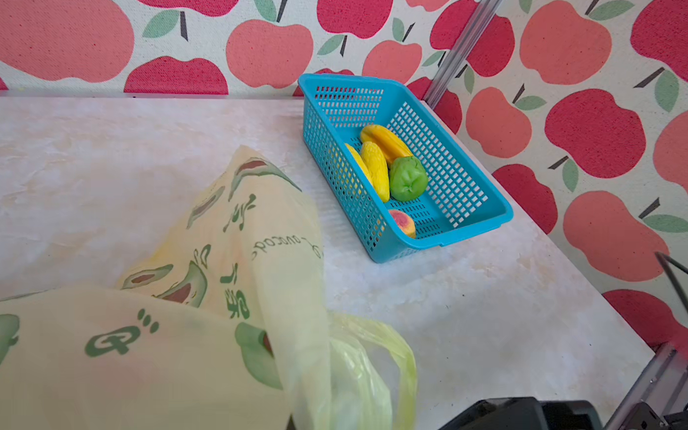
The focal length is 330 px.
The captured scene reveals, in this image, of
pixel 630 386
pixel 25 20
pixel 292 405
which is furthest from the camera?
pixel 630 386

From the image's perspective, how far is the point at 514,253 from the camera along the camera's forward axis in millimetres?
663

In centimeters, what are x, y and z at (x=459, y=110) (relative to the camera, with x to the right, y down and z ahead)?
(31.9, -27.6, 94.4)

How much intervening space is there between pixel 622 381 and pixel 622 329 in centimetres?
12.0

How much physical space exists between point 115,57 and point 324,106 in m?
0.352

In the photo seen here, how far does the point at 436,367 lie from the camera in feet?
1.456

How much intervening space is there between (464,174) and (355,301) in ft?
0.991

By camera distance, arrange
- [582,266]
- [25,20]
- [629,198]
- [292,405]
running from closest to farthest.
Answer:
[292,405], [25,20], [629,198], [582,266]

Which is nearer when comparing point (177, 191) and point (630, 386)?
point (177, 191)

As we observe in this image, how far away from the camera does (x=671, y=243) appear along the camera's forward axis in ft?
2.140

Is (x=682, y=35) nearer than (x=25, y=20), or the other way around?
(x=25, y=20)

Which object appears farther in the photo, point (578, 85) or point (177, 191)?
point (578, 85)

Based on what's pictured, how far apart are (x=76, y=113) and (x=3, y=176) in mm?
133

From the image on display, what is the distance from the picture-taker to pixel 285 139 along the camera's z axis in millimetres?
600

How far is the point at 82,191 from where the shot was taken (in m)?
0.385

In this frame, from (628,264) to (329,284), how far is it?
25.05 inches

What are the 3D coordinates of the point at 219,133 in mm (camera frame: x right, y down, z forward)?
(-213, -130, 540)

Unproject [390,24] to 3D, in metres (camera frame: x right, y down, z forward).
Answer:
(0.103, -0.403, 0.739)

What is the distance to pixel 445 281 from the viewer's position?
1.788 feet

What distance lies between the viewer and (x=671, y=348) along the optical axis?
67.1 centimetres

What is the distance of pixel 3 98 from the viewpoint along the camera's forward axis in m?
0.414

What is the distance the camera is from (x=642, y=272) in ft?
2.274

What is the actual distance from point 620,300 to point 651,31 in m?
0.482
